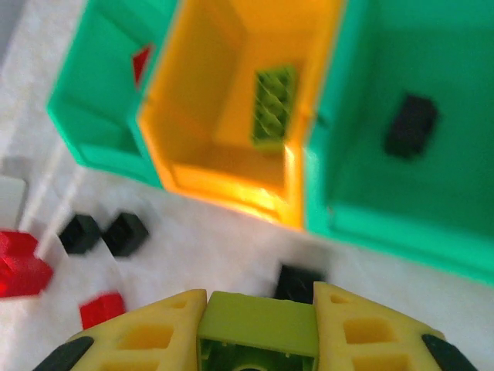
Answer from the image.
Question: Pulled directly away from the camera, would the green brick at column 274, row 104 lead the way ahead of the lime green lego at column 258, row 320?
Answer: yes

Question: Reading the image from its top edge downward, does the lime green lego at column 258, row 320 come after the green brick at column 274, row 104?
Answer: yes

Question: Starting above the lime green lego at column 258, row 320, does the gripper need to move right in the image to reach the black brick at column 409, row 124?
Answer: yes

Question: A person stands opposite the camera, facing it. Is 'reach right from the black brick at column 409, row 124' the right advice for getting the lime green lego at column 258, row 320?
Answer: yes

